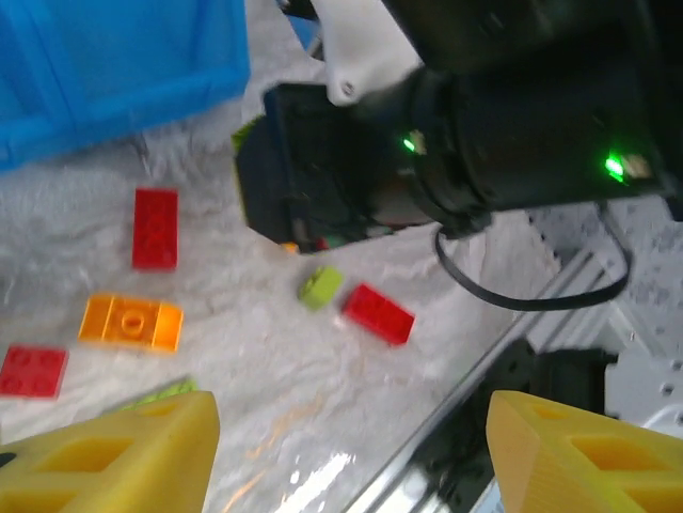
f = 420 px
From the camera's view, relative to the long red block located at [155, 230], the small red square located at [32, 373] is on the left.
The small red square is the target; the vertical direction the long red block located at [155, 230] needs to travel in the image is down.
